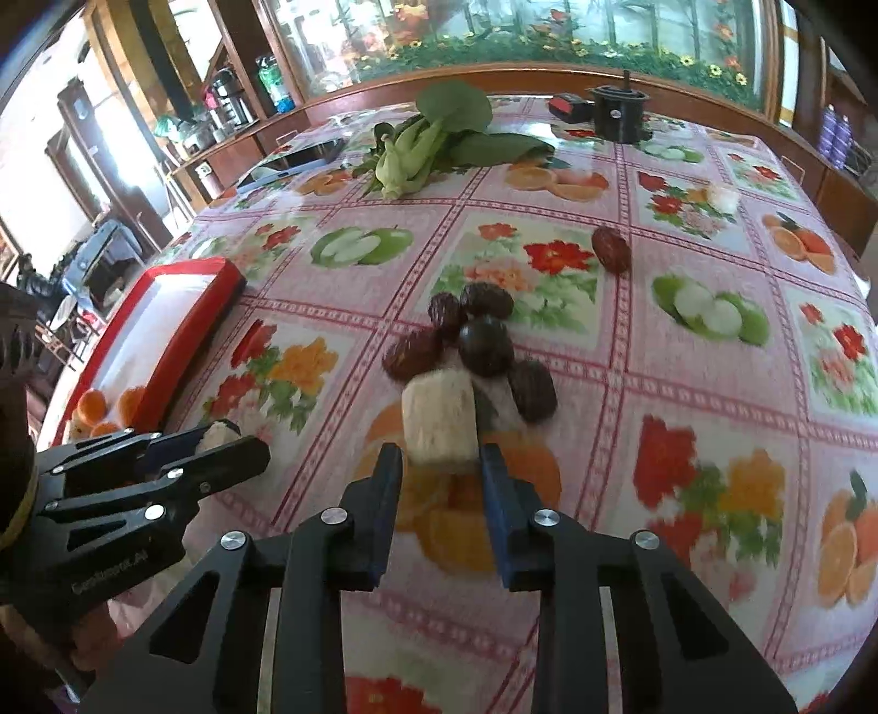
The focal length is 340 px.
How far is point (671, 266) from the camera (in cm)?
16.5
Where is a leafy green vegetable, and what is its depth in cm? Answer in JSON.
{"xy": [465, 107], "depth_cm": 27.3}
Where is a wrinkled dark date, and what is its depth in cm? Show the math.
Position in the image: (416, 353)
Edges: (384, 369), (441, 341)
Size in the image = sqrt((441 - 384)^2 + (369 - 341)^2) = 64 px
Physical size: about 2.9 cm
Distance = focal length * physical size / size in the image = 340 * 2.9 / 64 = 15.4 cm
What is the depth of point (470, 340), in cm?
14.0
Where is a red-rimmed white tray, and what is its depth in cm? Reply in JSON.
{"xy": [151, 340], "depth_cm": 24.1}
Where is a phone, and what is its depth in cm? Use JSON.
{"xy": [312, 157], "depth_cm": 36.9}
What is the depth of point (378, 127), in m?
0.257
